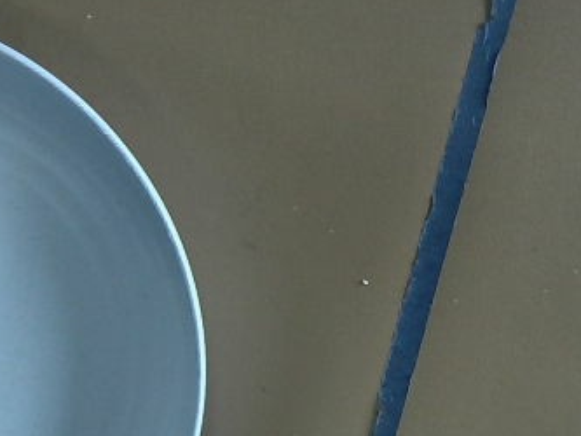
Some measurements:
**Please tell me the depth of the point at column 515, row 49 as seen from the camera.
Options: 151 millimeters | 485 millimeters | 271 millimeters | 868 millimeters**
271 millimeters

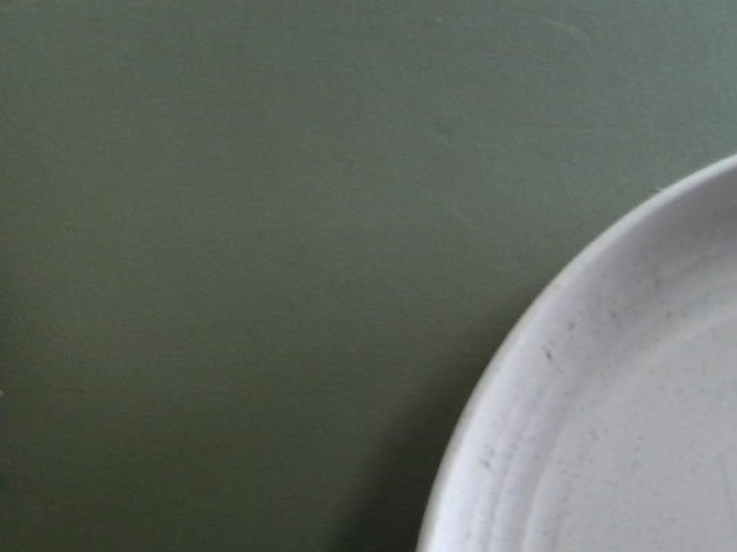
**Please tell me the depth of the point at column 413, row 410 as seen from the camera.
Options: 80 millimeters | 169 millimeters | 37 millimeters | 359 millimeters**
169 millimeters

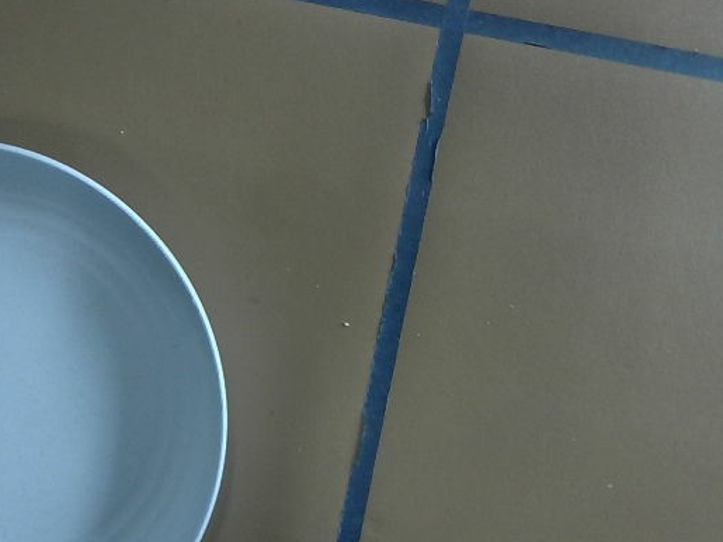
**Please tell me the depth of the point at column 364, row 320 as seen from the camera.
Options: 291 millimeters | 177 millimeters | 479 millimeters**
291 millimeters

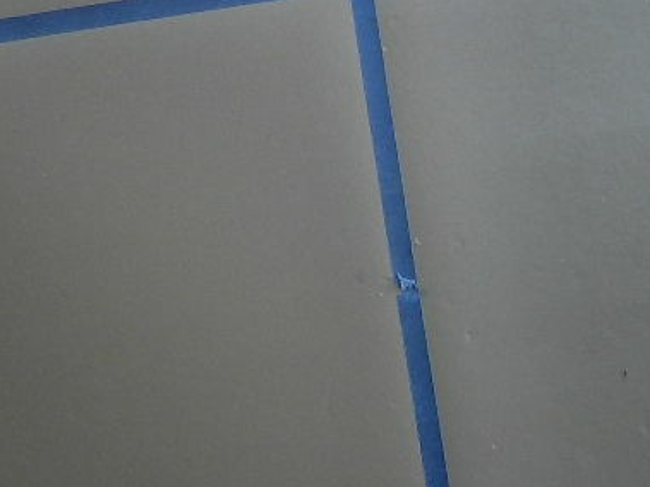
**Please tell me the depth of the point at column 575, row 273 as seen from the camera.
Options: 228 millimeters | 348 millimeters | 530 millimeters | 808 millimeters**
348 millimeters

